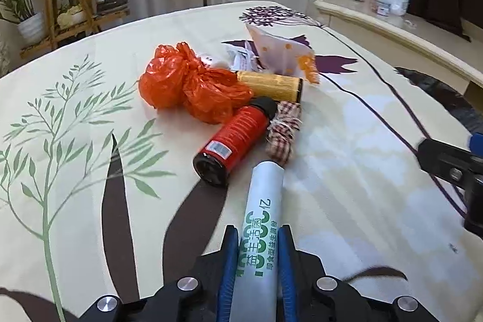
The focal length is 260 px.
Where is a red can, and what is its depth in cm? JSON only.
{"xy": [214, 164], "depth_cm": 13.7}
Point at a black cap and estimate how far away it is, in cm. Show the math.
Position in the image: (266, 104)
Opposite edges: (254, 98), (276, 113)
Span in the image = √((276 − 254)² + (113 − 98)²) = 27 px
Real span ≈ 1.8 cm
Distance = focal length × real span ÷ span in the image = 260 × 1.8 ÷ 27 = 17.3 cm
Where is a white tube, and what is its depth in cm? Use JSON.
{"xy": [254, 299], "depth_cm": 9.8}
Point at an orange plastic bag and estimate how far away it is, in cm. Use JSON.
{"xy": [176, 77], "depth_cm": 16.6}
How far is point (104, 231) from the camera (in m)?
0.128
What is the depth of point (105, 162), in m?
0.161
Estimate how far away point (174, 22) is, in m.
0.343
